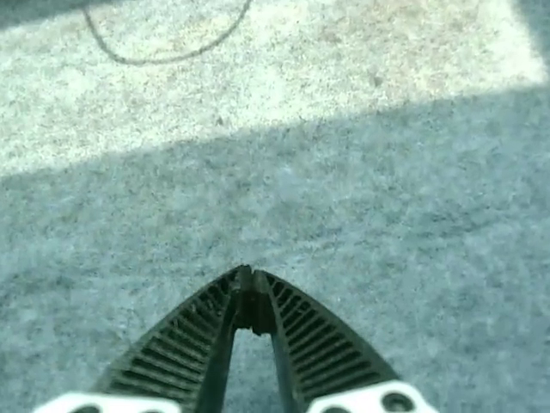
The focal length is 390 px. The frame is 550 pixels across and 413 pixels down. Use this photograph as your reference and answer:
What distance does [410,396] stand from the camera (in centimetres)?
7.5

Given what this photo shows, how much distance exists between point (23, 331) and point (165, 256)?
0.210ft

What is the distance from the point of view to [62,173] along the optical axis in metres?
0.184

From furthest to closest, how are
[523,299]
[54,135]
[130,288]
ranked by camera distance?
[54,135]
[130,288]
[523,299]

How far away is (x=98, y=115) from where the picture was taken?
7.65 inches

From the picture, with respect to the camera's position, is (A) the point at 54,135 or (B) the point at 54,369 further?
(A) the point at 54,135

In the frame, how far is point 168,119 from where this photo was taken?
188 mm

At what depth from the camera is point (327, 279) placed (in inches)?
5.89

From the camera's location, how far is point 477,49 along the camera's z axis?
0.180 metres

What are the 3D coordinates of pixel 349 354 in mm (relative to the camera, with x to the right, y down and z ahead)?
(15, 34, 89)

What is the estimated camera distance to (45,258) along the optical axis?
0.168 m

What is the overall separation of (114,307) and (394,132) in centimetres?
13.8

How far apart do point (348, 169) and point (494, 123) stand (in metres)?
0.065

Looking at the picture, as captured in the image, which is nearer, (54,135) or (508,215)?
(508,215)

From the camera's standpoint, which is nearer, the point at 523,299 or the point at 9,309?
the point at 523,299

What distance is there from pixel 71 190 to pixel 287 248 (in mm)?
105

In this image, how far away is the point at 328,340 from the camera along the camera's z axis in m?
0.093

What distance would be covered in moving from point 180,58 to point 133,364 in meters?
0.163

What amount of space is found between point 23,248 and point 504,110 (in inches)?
8.58

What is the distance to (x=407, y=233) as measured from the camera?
5.99 inches

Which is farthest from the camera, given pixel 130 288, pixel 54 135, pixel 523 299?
pixel 54 135

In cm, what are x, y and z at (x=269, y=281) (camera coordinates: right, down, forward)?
(-0.5, 2.3, 12.0)

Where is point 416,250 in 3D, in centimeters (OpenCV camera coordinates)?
(5.0, 1.7, 14.9)
